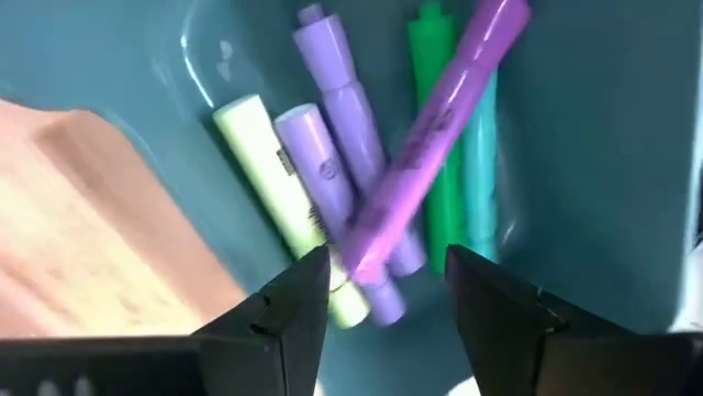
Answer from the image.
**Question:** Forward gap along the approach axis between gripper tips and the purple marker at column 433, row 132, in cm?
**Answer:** 4.2 centimetres

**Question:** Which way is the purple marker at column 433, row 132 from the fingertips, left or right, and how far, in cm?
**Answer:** 1.9 centimetres right

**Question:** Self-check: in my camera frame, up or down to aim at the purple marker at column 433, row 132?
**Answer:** up

